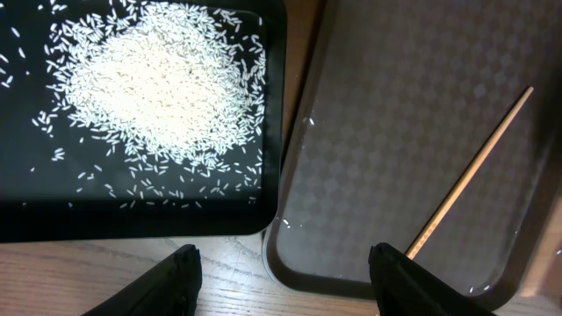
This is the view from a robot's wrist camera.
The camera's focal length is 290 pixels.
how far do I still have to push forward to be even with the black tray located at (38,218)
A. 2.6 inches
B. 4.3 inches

B.

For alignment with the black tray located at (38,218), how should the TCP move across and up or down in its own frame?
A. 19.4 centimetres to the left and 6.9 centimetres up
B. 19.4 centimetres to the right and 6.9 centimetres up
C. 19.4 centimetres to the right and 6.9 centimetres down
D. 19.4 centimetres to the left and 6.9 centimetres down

D.

